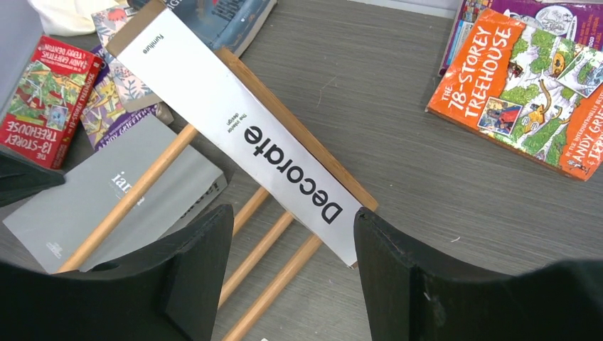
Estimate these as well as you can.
the orange book lateral displacement relative to the gripper (mm; use signs: + is left) ... -269
gripper approach distance the orange book (mm) ... 225
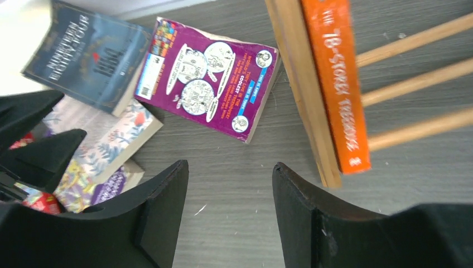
the dark blue paperback lateral displacement relative to the gripper (mm; count left as positive) ... +236
gripper approach distance the purple book seen at (x=209, y=73) (mm) ... 205
